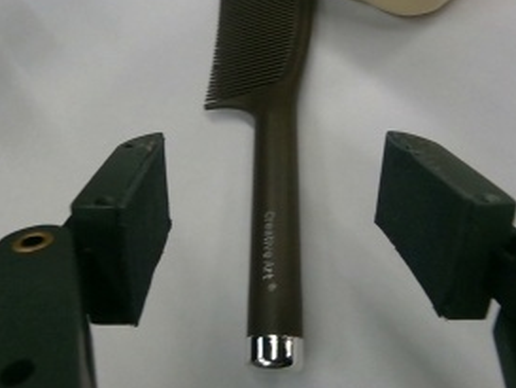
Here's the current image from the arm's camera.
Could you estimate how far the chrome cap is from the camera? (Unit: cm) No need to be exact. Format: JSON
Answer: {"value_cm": 13}
